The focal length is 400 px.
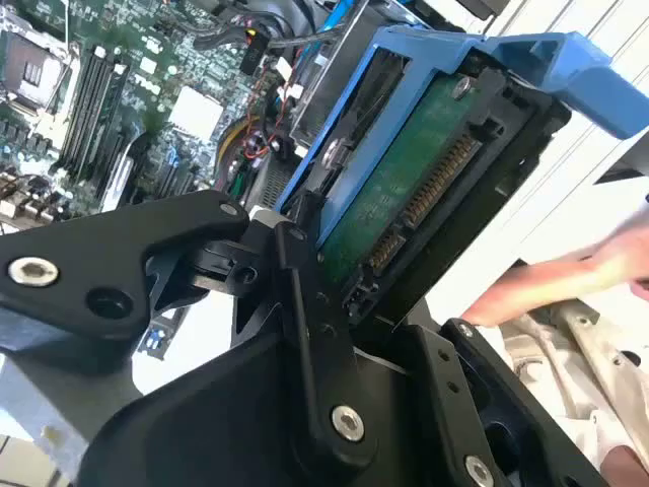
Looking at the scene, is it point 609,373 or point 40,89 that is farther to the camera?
point 609,373

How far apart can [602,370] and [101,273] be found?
0.909m

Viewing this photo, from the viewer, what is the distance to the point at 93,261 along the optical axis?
0.236 feet

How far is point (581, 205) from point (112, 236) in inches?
25.80

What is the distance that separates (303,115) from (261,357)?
0.830ft

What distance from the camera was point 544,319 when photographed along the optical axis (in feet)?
2.635

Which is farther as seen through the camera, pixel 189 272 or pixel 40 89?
pixel 40 89

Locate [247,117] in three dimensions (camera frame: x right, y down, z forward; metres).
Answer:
(-0.070, -0.116, 0.374)

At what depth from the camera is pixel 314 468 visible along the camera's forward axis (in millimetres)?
61

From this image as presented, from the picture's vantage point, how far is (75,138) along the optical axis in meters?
0.430

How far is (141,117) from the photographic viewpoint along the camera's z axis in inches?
16.76

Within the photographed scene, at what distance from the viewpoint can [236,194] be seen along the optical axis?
1.437ft

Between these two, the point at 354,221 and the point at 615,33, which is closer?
the point at 354,221

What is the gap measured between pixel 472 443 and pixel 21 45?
1.652ft

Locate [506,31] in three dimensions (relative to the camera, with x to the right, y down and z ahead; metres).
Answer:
(0.186, -0.213, 0.403)

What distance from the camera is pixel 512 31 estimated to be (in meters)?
0.403

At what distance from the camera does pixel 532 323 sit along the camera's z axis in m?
0.799

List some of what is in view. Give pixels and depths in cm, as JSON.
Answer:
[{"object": "disk", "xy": [406, 194], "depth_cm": 10.5}]
